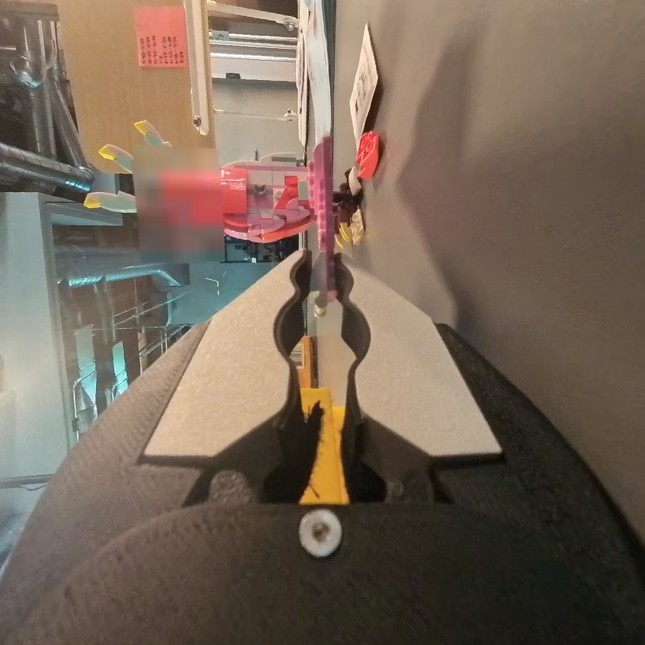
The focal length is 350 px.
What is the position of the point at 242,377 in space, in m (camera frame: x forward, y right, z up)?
(0.081, -0.018, -0.012)

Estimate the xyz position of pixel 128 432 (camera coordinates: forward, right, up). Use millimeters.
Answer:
(70, -37, -20)

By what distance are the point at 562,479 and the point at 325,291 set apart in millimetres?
86

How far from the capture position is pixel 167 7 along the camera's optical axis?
47.6 cm

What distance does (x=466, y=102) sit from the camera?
9.8 centimetres

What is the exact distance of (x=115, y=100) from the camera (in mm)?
535

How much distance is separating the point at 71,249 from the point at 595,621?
455.6 cm

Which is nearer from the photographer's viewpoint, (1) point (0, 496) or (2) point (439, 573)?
(2) point (439, 573)

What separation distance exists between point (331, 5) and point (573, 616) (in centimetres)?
38.7

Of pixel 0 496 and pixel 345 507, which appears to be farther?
pixel 0 496

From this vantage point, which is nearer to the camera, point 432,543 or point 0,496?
point 432,543

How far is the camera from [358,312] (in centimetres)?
10.1

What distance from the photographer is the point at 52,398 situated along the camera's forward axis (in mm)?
2891

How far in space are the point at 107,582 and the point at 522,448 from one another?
0.068 metres

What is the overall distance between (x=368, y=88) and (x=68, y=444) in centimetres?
369.4

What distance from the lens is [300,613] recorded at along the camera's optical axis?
46 millimetres

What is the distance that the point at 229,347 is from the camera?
88 mm

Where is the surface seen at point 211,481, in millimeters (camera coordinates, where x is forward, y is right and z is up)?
(64, -19, -27)

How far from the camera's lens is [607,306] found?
0.199 ft

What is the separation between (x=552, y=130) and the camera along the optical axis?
0.225 feet
